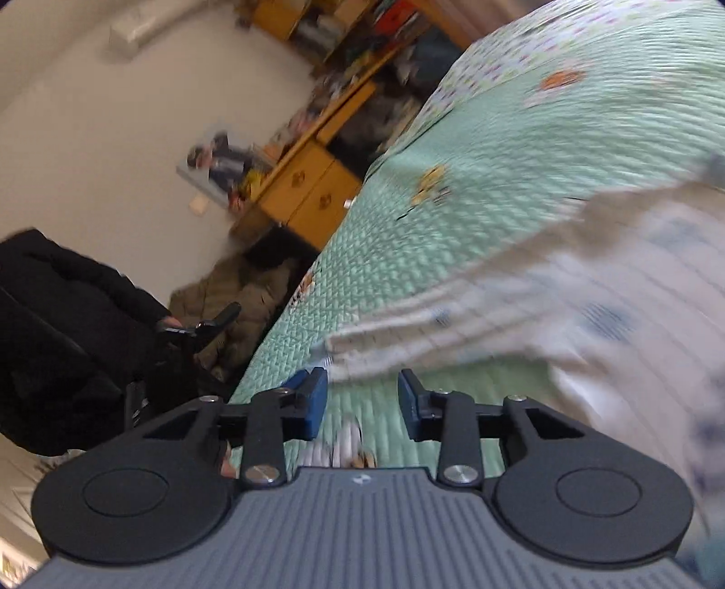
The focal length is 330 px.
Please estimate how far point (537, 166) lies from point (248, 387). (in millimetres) 604 mm
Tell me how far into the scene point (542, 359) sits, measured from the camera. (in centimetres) I'd estimate 21.1 cm.
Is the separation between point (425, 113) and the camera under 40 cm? no
